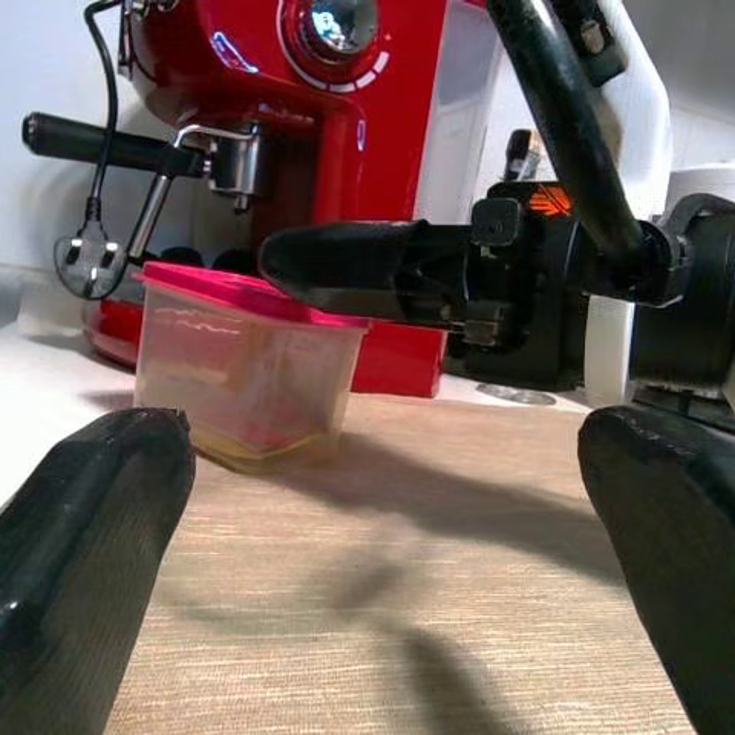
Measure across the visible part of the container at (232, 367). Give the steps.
Physical size ≈ 9.7 cm
Endpoints: (140, 340), (347, 401)
Size in the image = √((347 − 140)² + (401 − 340)²) = 216 px
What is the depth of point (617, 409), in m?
0.095
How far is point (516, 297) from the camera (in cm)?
16.6
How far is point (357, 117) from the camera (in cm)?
40.4
